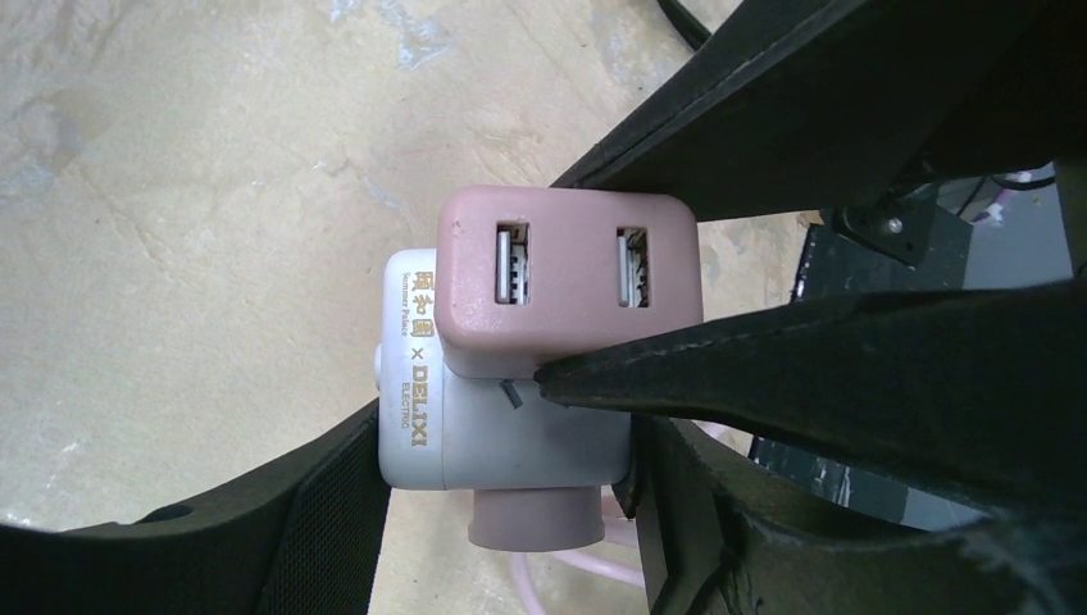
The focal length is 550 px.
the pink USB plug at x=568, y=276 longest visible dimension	4 cm.
